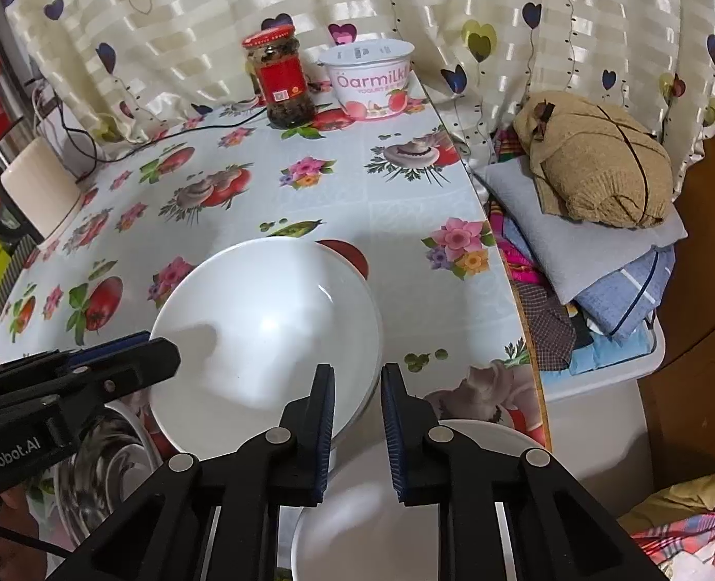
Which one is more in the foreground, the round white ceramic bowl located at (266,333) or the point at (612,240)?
the round white ceramic bowl located at (266,333)
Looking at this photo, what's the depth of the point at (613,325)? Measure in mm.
I'd say 396 millimetres.
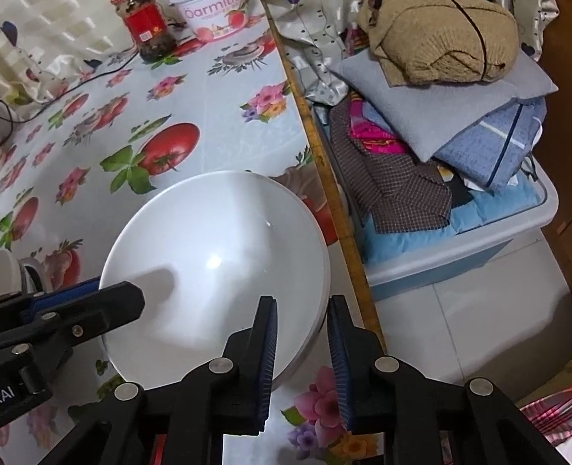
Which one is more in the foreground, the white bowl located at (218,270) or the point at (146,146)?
the white bowl located at (218,270)
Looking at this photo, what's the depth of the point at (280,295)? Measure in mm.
I'd say 152 millimetres.
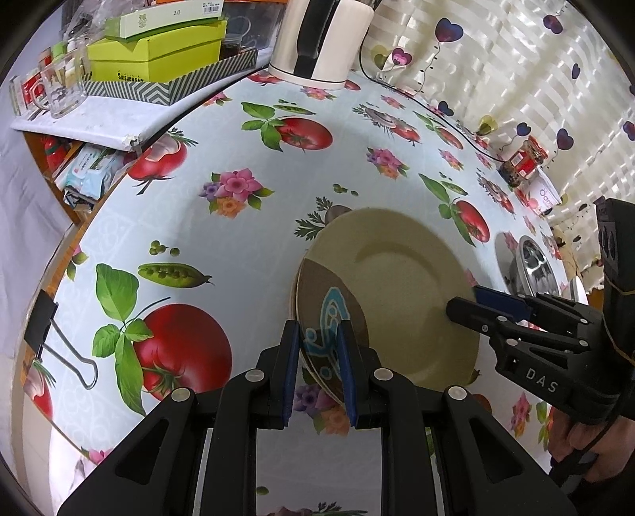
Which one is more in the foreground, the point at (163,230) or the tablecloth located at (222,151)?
the point at (163,230)
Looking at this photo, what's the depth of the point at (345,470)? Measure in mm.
I'd say 119 millimetres.
